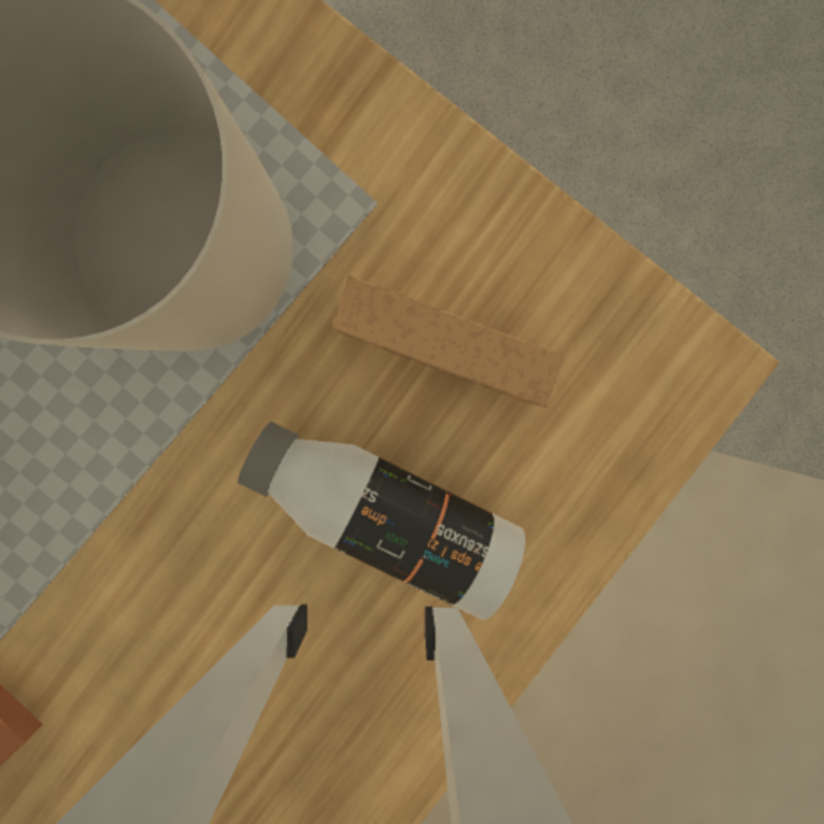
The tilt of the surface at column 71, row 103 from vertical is 1°.
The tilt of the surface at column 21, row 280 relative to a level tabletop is 89°.
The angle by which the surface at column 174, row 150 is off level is 0°.
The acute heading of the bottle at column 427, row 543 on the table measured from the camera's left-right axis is 27°.
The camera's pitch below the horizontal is 85°.
